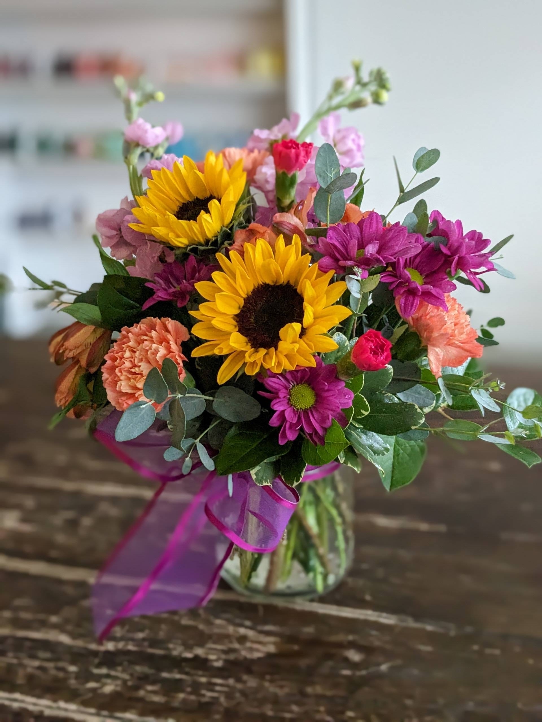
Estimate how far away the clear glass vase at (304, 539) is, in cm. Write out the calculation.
Opposite edges: (231, 587), (351, 469)
Real size: about 17.3 cm
Size in the image = sqrt((351 - 231)^2 + (587 - 469)^2) = 168 px
Focal length: about 550 px
Distance from the camera = focal length * real size / size in the image = 550 * 17.3 / 168 = 56.6 cm
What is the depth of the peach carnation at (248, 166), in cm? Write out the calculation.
Opposite edges: (220, 153), (269, 153)
Real size: about 4.1 cm
Size in the image = 269 - 220 = 49 px
Distance from the camera = focal length * real size / size in the image = 550 * 4.1 / 49 = 46.0 cm
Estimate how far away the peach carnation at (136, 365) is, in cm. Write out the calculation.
Opposite edges: (144, 318), (144, 400)
Real size: about 5.4 cm
Size in the image = 400 - 318 = 82 px
Distance from the camera = focal length * real size / size in the image = 550 * 5.4 / 82 = 36.2 cm
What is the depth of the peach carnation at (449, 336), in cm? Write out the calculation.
Opposite edges: (423, 300), (456, 367)
Real size: about 4.9 cm
Size in the image = sqrt((456 - 423)^2 + (367 - 300)^2) = 75 px
Distance from the camera = focal length * real size / size in the image = 550 * 4.9 / 75 = 35.9 cm
